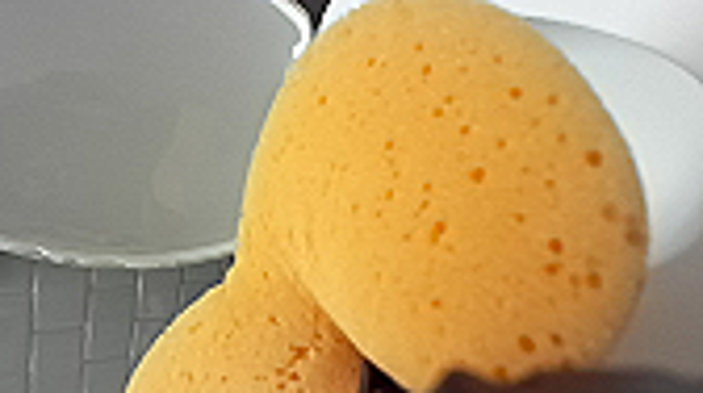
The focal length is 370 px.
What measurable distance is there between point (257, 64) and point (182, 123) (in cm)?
11.7

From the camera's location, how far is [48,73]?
0.37 m

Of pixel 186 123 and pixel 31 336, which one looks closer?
pixel 186 123

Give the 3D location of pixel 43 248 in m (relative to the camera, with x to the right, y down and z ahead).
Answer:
(-0.310, 0.051, 0.378)

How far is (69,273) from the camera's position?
638 mm

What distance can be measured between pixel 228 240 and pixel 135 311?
395 mm

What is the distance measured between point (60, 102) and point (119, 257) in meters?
0.17

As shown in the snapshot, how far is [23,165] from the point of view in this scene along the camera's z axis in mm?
376

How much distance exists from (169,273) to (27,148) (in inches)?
16.22

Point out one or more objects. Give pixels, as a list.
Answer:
- sponge (441,190)

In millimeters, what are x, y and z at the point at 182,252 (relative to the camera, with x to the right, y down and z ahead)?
(-195, 65, 446)

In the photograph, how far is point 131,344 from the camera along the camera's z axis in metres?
0.73

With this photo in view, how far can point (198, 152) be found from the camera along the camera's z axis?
45.3cm

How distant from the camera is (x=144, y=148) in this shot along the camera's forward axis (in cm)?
42.6

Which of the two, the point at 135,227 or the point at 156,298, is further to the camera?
the point at 156,298

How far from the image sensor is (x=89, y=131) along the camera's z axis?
0.40m

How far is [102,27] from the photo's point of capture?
38.4 cm
